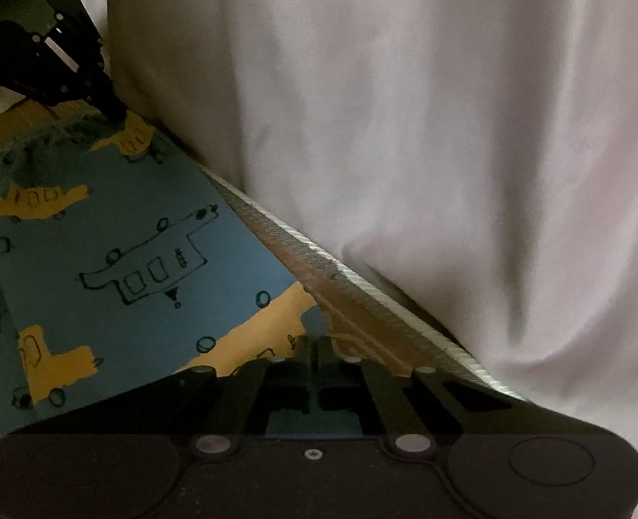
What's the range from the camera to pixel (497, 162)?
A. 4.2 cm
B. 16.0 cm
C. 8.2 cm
B
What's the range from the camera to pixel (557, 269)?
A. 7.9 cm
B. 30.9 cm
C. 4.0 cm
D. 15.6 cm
D
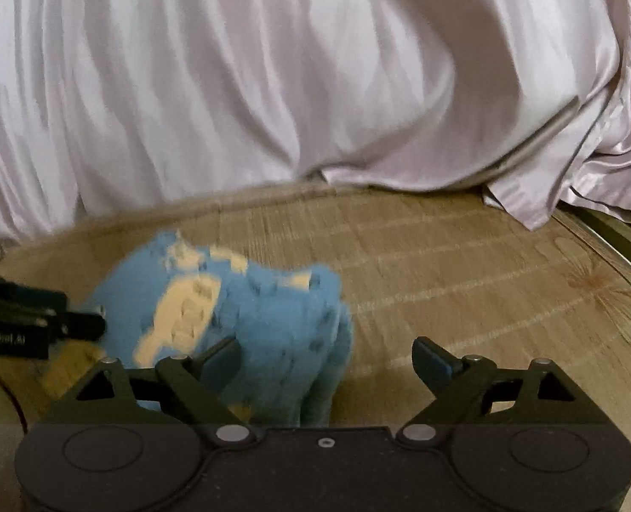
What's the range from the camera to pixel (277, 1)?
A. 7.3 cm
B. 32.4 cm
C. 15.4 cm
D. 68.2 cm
B
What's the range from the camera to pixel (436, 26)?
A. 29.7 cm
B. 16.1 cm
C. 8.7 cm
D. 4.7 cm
A
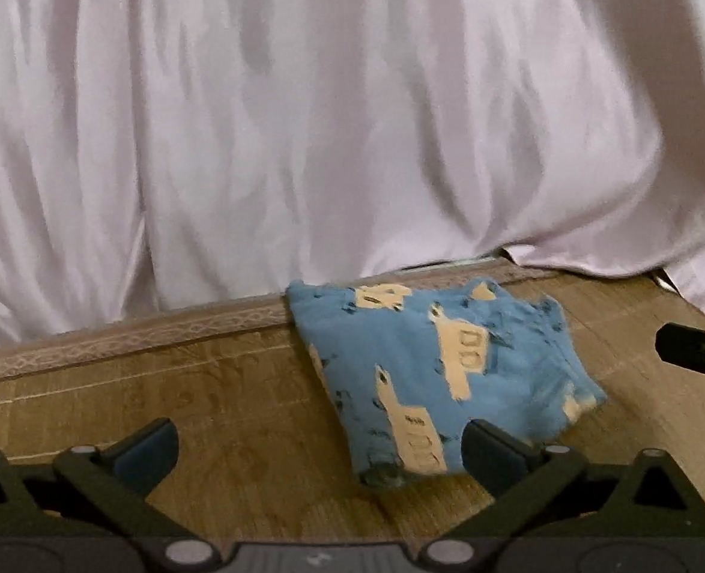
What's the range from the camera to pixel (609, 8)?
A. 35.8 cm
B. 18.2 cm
A
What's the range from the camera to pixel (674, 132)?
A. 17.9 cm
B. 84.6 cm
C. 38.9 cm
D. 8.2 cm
C
